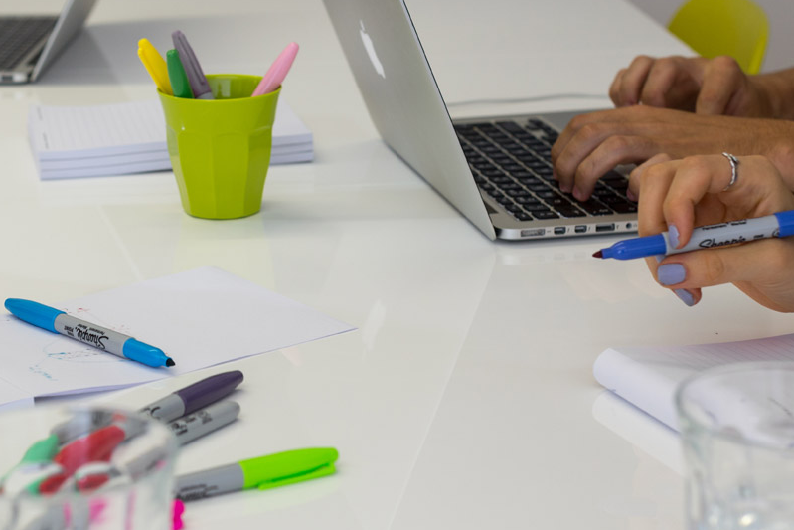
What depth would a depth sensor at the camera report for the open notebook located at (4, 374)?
~102.6 cm

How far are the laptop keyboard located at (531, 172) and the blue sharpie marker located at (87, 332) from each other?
~43.3 cm

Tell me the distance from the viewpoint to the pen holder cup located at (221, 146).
~124.8 cm

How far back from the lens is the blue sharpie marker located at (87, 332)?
~106.1 cm

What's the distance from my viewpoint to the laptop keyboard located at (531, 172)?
~133.1 cm

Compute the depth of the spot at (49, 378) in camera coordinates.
~102.1 cm

